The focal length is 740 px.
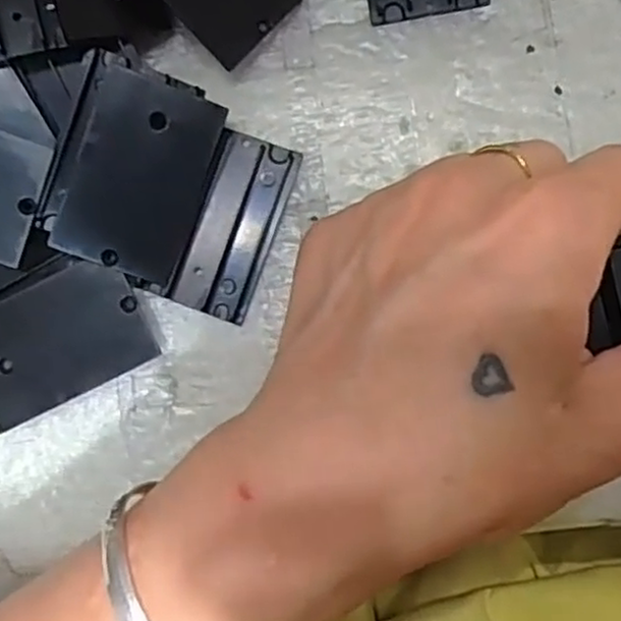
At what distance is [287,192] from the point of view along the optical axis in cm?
22.5

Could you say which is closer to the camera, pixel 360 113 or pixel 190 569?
pixel 190 569

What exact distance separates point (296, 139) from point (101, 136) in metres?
0.058

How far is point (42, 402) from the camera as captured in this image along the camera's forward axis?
0.217 metres

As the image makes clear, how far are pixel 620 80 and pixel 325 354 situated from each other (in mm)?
134

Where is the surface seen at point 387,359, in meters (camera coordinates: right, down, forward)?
(0.015, 0.010, 0.149)

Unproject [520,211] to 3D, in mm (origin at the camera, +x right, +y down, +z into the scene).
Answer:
(43, -20, 153)

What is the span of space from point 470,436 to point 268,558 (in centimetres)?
4.5

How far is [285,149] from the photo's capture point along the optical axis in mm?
223

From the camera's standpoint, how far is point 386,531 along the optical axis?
0.141 m

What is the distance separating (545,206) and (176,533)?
101mm

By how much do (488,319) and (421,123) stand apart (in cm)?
9.6

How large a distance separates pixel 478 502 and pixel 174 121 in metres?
0.134

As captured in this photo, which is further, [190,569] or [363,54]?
[363,54]

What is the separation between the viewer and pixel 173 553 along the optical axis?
149 mm

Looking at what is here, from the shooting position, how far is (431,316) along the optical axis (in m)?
0.150

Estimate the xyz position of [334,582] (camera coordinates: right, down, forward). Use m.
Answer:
(0.005, 0.052, 0.142)

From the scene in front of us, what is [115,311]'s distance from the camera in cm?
21.8

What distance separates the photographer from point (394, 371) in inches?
5.82

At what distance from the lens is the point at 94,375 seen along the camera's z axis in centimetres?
22.0
